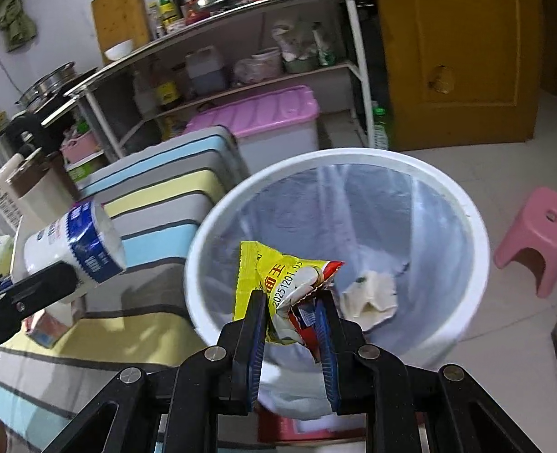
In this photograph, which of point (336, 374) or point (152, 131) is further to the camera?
point (152, 131)

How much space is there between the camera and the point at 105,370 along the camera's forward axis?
0.173 metres

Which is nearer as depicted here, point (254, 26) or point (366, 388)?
point (366, 388)

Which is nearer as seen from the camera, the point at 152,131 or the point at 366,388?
the point at 366,388

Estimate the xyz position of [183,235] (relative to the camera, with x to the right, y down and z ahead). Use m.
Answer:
(-0.095, 0.009, 0.268)

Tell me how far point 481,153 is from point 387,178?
111.1cm

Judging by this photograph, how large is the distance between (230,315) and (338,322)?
144 millimetres

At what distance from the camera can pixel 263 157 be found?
0.945 metres

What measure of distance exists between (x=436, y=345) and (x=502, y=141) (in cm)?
139.9

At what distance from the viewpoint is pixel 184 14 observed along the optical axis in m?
0.934

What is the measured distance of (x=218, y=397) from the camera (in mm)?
64

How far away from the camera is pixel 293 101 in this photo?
96.6 cm

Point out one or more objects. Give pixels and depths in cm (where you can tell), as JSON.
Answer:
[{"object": "pink-lidded box", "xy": [263, 115], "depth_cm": 92.8}, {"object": "pink stool", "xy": [536, 238]}, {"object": "bin", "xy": [473, 234], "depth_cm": 16.8}]

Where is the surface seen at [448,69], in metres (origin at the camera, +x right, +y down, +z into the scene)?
(0.662, -0.622, 0.824)

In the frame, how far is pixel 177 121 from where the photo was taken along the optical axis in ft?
4.154

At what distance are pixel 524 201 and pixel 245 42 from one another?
1.365 metres

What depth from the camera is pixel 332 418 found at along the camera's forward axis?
0.324 m

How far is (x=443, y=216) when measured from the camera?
0.221 m
